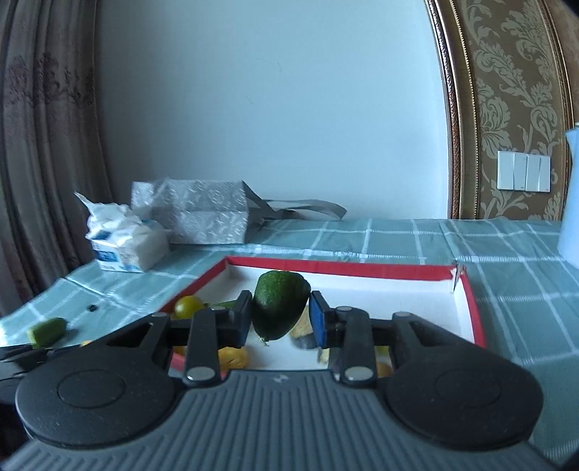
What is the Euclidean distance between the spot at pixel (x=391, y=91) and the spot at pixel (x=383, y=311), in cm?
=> 55.5 cm
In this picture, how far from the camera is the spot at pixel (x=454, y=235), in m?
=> 0.416 m
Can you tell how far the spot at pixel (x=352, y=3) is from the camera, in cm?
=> 50.1 cm
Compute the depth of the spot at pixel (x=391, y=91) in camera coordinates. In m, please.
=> 0.569 m
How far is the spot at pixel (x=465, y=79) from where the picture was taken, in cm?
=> 41.8 cm
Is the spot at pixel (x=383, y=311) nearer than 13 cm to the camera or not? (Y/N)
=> N
